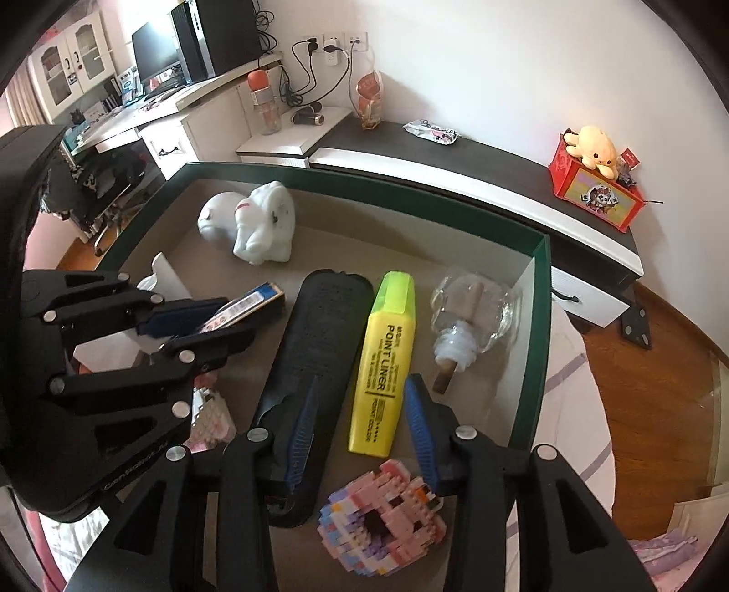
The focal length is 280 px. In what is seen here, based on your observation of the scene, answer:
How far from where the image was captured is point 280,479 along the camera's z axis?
0.207 ft

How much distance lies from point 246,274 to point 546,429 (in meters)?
0.224

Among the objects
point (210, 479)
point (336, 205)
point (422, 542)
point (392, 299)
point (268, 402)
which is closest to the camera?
point (210, 479)

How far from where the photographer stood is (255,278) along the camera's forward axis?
0.188m

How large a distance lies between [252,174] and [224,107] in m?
0.867

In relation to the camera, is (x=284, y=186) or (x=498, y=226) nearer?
(x=498, y=226)

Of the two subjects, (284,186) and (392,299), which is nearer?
(392,299)

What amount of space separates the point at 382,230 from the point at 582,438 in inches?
7.54

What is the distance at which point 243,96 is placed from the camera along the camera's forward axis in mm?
719

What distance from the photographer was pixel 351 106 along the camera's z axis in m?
0.904

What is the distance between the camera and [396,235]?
17.5 centimetres

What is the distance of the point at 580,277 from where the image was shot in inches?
27.68

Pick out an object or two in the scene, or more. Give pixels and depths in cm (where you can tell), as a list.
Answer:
- long black case (319, 328): 15.5 cm
- corked glass bottle (474, 305)
- pink brick model (387, 515): 9.7 cm
- yellow highlighter (387, 360): 14.2 cm
- blue box (258, 296): 15.1 cm

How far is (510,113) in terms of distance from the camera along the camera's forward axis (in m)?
0.693

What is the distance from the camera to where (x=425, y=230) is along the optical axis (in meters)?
0.162

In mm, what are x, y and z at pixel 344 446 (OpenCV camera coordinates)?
(-8, 69, 132)

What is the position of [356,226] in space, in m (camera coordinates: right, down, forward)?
(-0.002, -0.058, 0.183)

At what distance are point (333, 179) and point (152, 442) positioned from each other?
164mm
